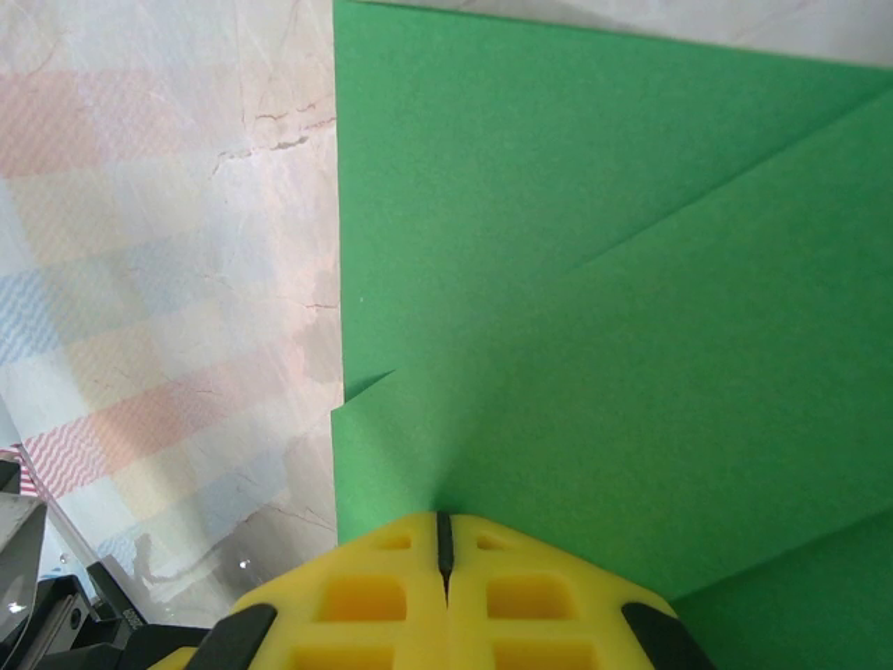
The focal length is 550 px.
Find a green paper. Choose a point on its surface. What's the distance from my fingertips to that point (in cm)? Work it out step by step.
Where the fingertips would meet: at (448, 543), depth ≈ 9.3 cm
Green paper: at (677, 419), depth ≈ 5.9 cm
Forward = object depth − fingertip depth = 5.9 − 9.3 = -3.4 cm
Right of the fingertips ≈ 2.4 cm
Down from the fingertips ≈ -2.6 cm
Straight-line distance = √(forward² + right² + down²) = √((-3.4)² + 2.4² + (-2.6)²) = 4.9 cm
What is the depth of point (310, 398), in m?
0.111
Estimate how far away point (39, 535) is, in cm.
12.7
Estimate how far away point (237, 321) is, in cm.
12.1
